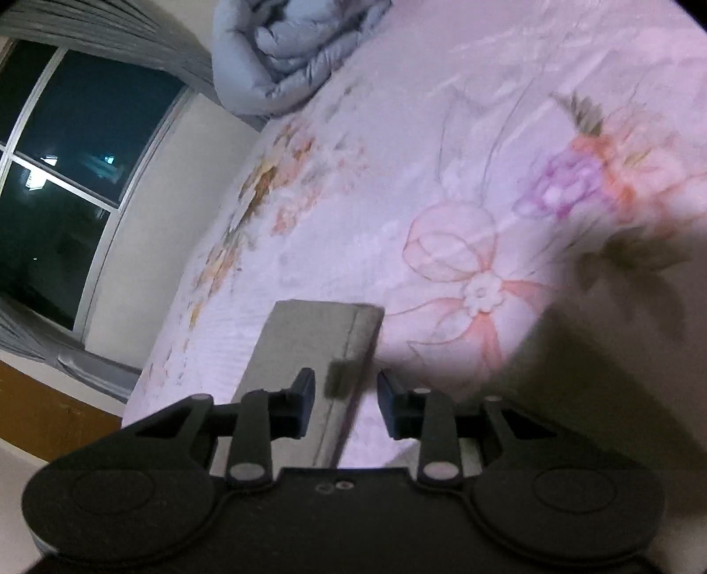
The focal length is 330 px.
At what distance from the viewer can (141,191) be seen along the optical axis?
1406 millimetres

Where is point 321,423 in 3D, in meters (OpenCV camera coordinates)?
(-0.013, 0.061, 0.160)

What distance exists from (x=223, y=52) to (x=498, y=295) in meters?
0.750

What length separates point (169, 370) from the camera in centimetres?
65.7

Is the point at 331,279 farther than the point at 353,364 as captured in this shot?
Yes

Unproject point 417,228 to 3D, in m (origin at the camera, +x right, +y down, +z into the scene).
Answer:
(0.041, -0.044, 0.187)

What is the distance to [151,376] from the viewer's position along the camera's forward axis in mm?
930

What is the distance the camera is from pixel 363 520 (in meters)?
0.046

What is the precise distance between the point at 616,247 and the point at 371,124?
287 millimetres

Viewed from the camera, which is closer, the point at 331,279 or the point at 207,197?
the point at 331,279

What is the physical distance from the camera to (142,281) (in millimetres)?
1555

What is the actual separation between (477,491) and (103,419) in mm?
2443

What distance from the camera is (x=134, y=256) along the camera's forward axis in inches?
59.03

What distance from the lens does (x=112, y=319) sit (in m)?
1.552

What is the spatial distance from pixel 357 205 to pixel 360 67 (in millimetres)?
402

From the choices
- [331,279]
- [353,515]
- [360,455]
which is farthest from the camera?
[331,279]

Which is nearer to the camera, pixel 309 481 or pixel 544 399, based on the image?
pixel 309 481

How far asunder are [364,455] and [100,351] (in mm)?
2084

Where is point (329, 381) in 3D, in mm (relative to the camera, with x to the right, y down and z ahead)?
(-9, 40, 165)

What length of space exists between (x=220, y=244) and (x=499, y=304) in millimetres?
670

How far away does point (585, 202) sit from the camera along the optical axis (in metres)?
0.109

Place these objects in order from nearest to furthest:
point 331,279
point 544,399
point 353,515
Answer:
1. point 353,515
2. point 544,399
3. point 331,279

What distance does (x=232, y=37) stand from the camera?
1.628ft
